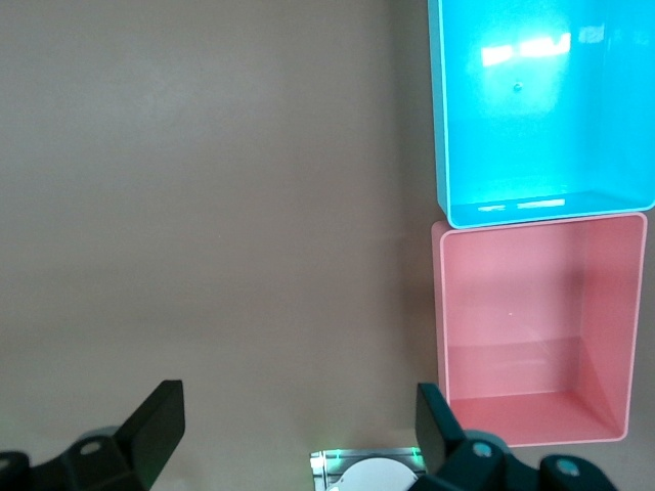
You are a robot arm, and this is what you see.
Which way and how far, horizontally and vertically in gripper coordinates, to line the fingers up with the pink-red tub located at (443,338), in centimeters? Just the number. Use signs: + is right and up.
17, -11
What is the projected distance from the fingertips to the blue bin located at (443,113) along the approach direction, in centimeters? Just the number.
31
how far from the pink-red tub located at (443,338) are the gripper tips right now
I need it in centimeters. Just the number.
41
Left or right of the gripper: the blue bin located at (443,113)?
right
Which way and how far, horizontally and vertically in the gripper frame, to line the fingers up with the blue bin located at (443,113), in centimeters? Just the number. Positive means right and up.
14, 18
